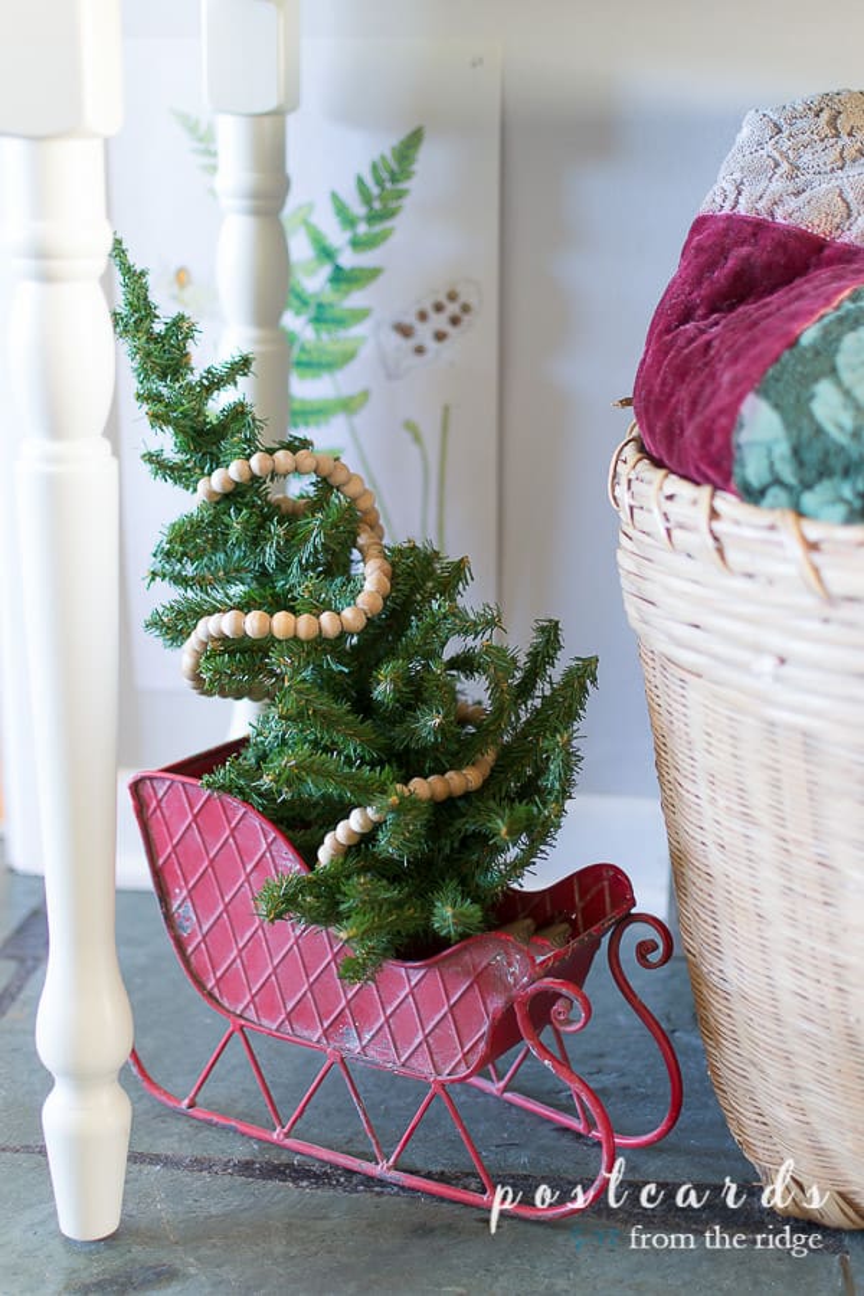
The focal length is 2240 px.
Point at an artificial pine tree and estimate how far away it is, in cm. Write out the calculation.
Pixel: (350, 670)
Edges: (114, 249), (494, 918)
Apparent span = √((494 − 114)² + (918 − 249)²) = 769 px
Real span ≈ 49.2 cm
Distance = focal length × real span / apparent span = 2240 × 49.2 / 769 = 143.3 cm
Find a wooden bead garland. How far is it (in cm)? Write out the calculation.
Pixel: (288, 504)
Edges: (199, 689), (340, 461)
Apparent span = √((340 − 199)² + (689 − 461)²) = 268 px
Real span ≈ 16.9 cm
Distance = focal length × real span / apparent span = 2240 × 16.9 / 268 = 141.3 cm
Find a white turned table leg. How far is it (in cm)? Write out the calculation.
Pixel: (254, 257)
Edges: (245, 115), (268, 438)
Apparent span = √((268 − 245)² + (438 − 115)²) = 324 px
Real span ≈ 24.8 cm
Distance = focal length × real span / apparent span = 2240 × 24.8 / 324 = 171.5 cm
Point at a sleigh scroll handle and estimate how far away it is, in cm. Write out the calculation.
Pixel: (647, 961)
Edges: (635, 912), (658, 1139)
Apparent span = √((658 − 635)² + (1139 − 912)²) = 228 px
Real span ≈ 15.2 cm
Distance = focal length × real span / apparent span = 2240 × 15.2 / 228 = 149.3 cm
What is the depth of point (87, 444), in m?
1.34
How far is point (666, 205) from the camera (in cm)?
176.3
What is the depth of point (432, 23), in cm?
177.7
